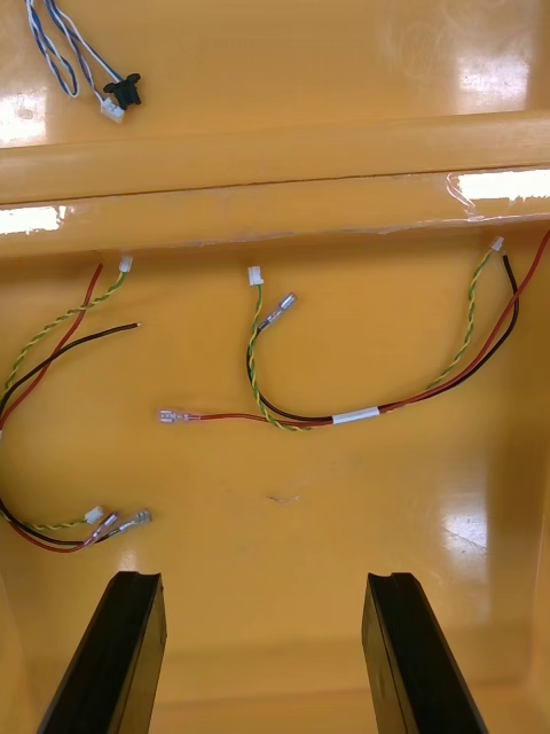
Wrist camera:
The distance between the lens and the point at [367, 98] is 7.4 in.
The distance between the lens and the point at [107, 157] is 5.3 in.
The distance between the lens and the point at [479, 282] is 8.3 in.
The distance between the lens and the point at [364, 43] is 7.2 in.
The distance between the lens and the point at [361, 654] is 10.5 in.
